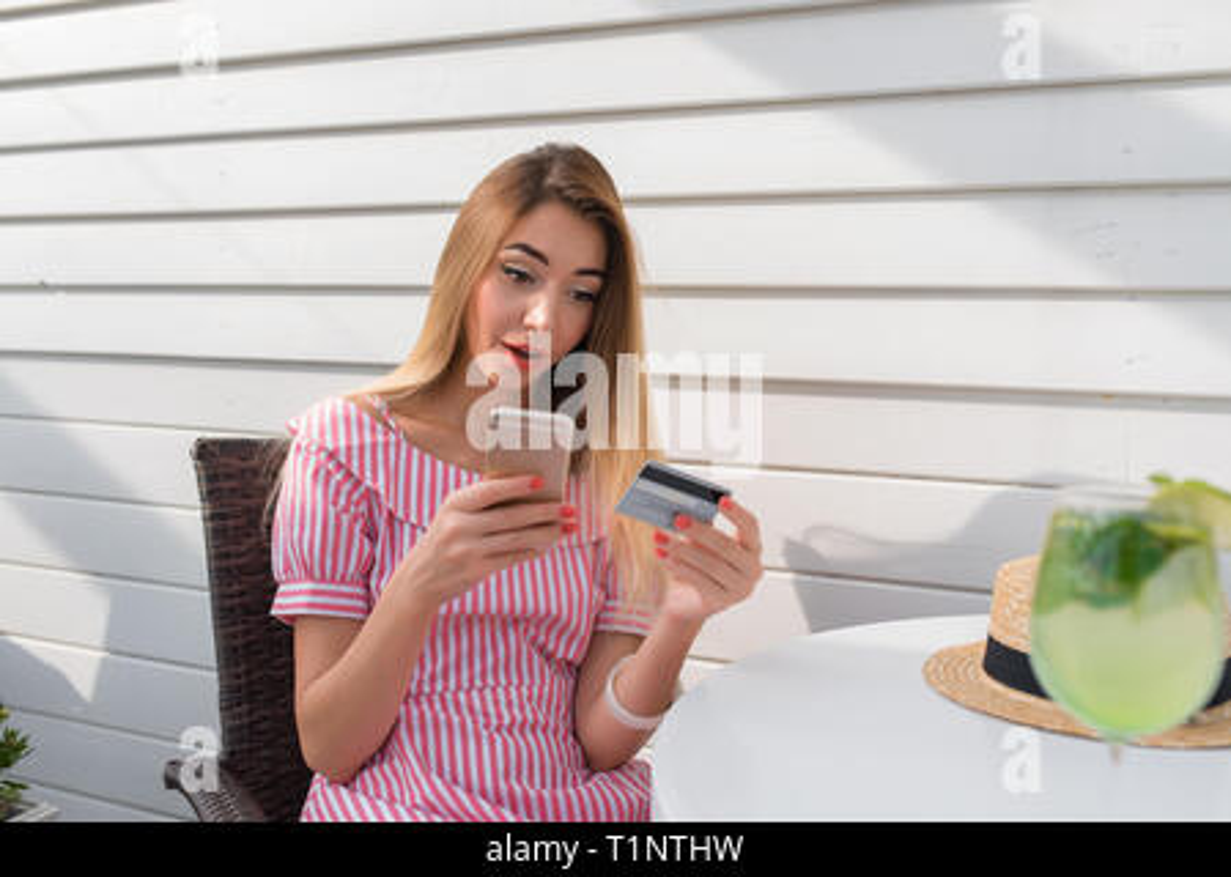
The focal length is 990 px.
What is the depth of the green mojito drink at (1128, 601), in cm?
75.0
